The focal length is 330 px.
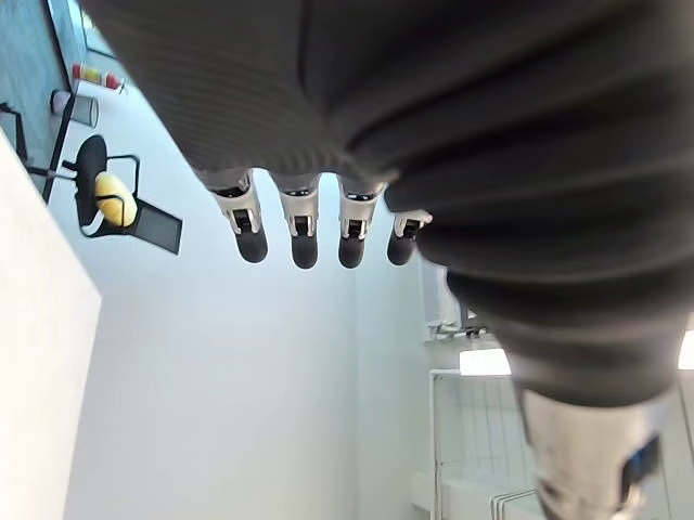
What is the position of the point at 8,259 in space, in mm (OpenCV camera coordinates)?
(-411, -12, 383)

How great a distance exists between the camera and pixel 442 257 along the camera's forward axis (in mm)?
77

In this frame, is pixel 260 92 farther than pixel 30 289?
No

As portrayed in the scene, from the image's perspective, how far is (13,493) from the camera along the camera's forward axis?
0.452 meters

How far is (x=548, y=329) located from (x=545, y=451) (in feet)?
0.112

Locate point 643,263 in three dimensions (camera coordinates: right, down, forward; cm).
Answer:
(4.6, -0.1, 5.3)

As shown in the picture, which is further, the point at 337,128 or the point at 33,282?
the point at 33,282

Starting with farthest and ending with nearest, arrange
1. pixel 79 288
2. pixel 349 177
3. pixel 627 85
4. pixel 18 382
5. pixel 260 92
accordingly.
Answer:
pixel 79 288
pixel 18 382
pixel 349 177
pixel 260 92
pixel 627 85

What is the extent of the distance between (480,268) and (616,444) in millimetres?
46

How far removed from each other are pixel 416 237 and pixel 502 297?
2.5 centimetres

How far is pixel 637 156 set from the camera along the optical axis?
0.157 ft

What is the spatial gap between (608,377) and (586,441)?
0.054ft

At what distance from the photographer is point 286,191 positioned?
0.122 m

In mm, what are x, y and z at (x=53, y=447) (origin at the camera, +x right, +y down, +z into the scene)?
(-591, 348, 631)

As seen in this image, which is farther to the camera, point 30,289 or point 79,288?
point 79,288

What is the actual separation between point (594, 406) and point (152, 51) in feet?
0.369

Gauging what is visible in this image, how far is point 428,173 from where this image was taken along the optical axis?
0.210 ft

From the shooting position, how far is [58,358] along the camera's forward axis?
0.606 metres

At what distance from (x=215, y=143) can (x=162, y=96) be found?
14mm

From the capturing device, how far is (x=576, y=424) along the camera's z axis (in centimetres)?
7.2

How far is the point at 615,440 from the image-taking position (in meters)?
0.069

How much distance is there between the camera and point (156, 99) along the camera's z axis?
0.074m

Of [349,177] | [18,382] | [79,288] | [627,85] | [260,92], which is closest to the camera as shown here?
[627,85]
